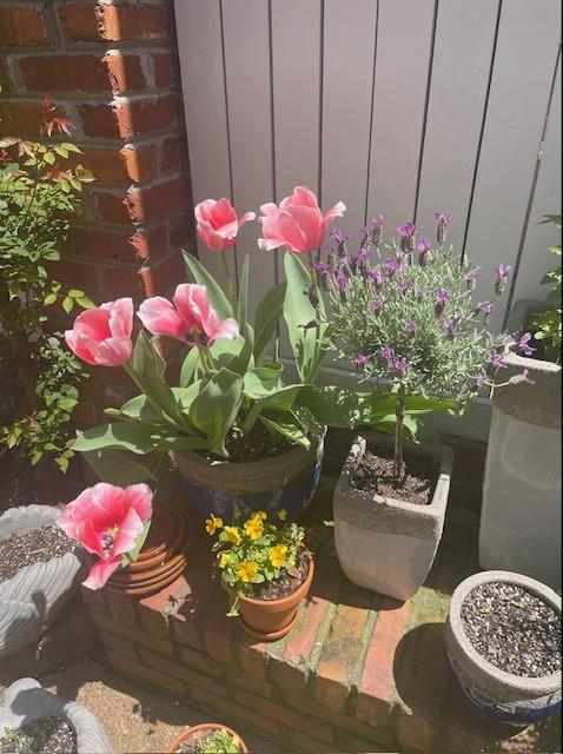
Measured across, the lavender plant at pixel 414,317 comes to one foot.
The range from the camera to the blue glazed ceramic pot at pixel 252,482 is four feet.
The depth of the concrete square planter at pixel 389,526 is four feet.
